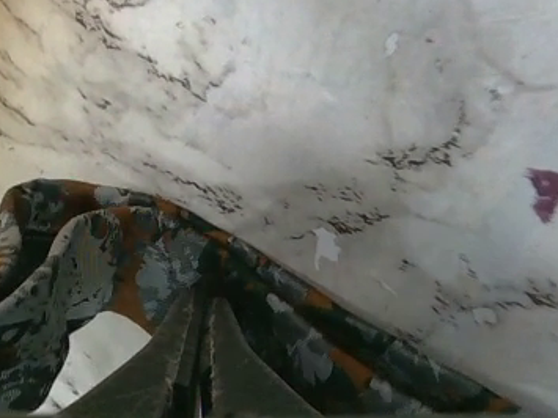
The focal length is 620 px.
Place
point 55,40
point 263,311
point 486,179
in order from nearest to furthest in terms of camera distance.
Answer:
point 486,179 → point 263,311 → point 55,40

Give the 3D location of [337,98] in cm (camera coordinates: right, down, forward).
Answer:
(1.2, -2.2, 12.7)

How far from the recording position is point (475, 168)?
0.380 feet

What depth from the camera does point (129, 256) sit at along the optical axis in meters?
0.149

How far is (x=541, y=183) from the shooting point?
111 millimetres

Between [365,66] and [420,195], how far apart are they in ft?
0.090

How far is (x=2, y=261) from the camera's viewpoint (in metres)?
0.115

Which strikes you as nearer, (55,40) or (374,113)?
(374,113)

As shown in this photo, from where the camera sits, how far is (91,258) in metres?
0.136

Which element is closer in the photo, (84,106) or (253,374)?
(253,374)

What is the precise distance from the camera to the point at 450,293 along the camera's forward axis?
12.3 centimetres

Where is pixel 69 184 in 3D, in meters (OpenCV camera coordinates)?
(-0.053, -0.006, 0.152)

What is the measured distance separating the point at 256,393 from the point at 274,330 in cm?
5.0

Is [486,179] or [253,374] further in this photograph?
[486,179]

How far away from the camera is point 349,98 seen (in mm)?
126

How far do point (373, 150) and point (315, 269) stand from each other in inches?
1.20

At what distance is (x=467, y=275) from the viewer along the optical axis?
0.121m

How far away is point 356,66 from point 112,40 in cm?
6.7

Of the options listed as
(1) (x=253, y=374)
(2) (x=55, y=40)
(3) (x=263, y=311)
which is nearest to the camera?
(1) (x=253, y=374)

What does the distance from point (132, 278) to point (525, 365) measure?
91 mm

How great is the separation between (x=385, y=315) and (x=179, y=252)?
0.168 feet

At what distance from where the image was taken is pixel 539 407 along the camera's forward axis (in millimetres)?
119

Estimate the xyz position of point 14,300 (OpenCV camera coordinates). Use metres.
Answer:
(-0.048, 0.017, 0.108)
